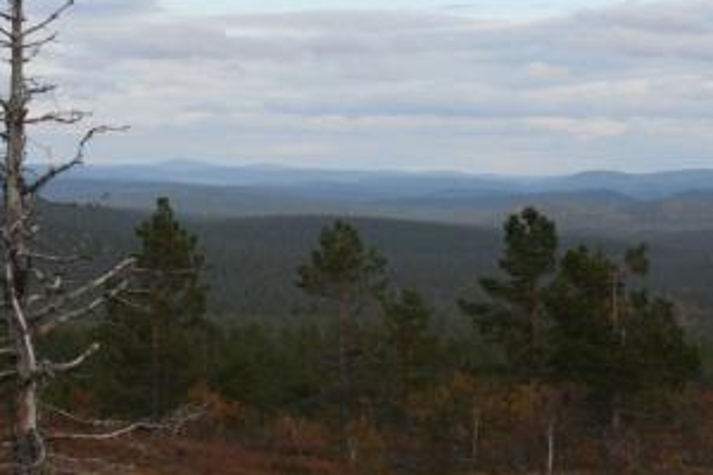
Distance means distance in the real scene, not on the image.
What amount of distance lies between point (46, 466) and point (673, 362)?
3914 centimetres

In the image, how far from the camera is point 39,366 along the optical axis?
841 inches

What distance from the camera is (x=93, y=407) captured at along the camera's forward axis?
2974 inches

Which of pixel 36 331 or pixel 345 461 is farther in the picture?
pixel 345 461

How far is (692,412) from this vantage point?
78566 mm

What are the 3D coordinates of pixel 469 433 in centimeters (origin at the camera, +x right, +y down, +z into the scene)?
(680, 1176, 7625)

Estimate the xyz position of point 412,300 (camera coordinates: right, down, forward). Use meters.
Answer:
(3.01, 3.37, 67.92)

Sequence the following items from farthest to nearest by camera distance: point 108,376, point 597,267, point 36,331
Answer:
1. point 108,376
2. point 597,267
3. point 36,331

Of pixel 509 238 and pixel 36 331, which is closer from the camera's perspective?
pixel 36 331

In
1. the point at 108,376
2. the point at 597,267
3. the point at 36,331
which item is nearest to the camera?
the point at 36,331

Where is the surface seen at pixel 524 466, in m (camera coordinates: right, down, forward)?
(8.51, 11.63, 64.32)

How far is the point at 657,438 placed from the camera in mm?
70807

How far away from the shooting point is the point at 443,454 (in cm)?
7535

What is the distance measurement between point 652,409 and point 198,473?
81.1 ft

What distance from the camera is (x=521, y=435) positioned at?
7370 cm

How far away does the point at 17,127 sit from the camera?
21.0m

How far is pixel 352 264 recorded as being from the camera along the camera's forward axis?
61.7 m

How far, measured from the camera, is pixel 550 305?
54.4 m

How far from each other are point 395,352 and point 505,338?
13467mm

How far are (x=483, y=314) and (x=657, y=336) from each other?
25.7 ft

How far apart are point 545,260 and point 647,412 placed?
12586mm

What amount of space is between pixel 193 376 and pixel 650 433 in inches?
1017
